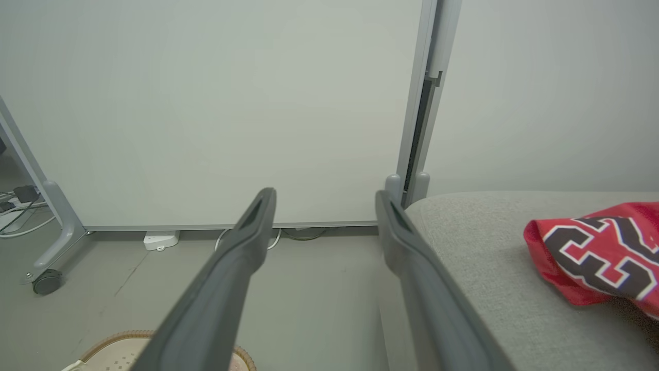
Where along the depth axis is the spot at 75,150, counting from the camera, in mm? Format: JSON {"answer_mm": 612}
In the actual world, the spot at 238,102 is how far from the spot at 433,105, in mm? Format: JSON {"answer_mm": 454}
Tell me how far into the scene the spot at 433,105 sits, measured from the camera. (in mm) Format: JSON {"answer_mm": 591}
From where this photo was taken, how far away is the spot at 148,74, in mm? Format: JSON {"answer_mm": 530}
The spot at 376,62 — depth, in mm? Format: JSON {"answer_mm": 534}
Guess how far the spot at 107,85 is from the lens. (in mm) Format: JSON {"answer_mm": 537}
